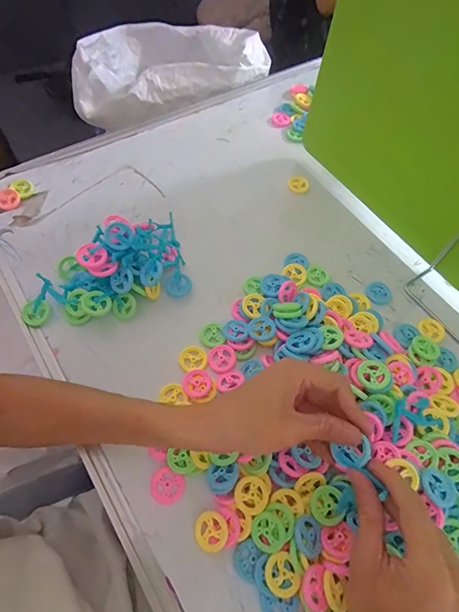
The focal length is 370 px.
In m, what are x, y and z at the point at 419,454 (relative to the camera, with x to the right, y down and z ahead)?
(0.170, 0.133, 0.328)

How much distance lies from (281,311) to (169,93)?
0.473 metres

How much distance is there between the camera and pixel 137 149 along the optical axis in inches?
21.96

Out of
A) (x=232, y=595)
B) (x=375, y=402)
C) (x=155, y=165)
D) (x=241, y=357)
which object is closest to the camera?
(x=232, y=595)

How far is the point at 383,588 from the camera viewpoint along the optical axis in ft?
0.733

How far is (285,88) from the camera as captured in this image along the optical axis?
65.5 centimetres

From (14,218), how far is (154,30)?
595mm

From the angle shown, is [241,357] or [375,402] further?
[241,357]

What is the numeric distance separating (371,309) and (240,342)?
0.534ft

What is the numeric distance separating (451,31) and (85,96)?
0.581 meters

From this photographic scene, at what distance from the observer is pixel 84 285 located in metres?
0.407

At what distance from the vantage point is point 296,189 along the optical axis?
531mm

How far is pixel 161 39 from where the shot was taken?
797 mm

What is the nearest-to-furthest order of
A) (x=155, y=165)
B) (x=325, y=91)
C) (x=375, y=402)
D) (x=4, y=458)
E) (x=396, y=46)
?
(x=375, y=402) → (x=396, y=46) → (x=325, y=91) → (x=155, y=165) → (x=4, y=458)

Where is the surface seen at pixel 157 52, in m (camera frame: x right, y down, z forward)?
(-0.158, -0.554, 0.801)

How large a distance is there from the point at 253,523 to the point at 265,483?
0.033 meters

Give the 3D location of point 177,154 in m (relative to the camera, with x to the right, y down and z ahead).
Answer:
(-0.078, -0.226, 0.548)

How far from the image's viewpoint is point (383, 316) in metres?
0.428

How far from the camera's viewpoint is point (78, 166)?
0.532 m

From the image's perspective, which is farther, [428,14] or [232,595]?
[428,14]

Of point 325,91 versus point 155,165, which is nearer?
point 325,91

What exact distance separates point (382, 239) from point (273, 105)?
0.325m

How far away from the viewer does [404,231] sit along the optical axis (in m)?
0.557
